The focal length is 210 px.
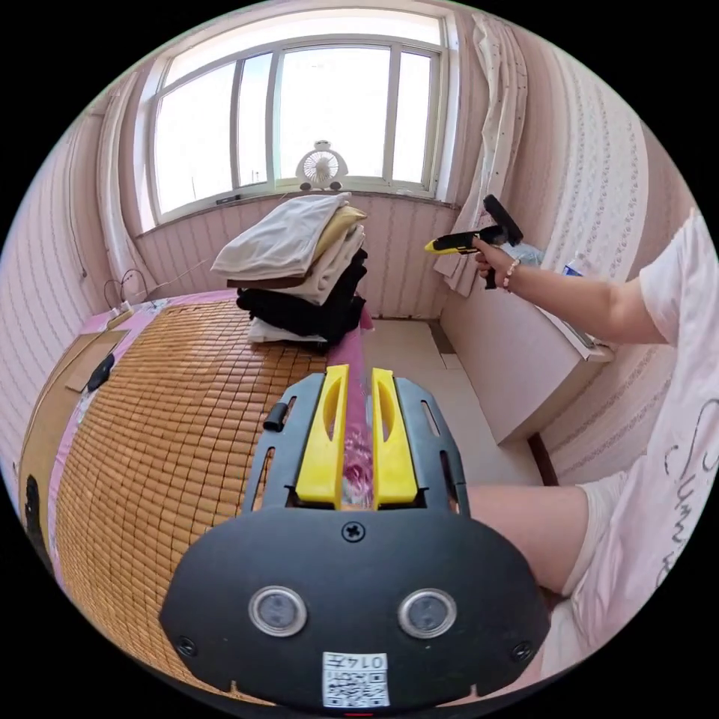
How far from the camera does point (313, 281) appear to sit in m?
0.396

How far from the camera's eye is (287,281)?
14.95 inches
